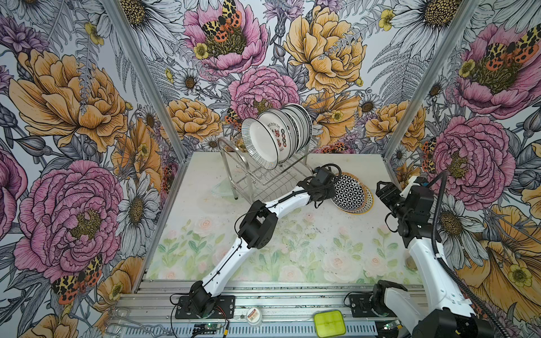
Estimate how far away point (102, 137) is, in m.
0.70
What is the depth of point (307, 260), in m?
0.86
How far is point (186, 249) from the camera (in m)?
0.89
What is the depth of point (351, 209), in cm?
98.7
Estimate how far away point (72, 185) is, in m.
0.59
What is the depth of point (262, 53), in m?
0.86
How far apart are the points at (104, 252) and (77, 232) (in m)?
0.13
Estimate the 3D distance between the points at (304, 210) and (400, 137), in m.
0.67
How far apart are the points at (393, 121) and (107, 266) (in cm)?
136.8
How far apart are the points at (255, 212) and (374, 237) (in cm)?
58.5
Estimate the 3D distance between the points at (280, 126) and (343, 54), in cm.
42.0
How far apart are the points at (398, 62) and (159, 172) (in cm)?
117.4
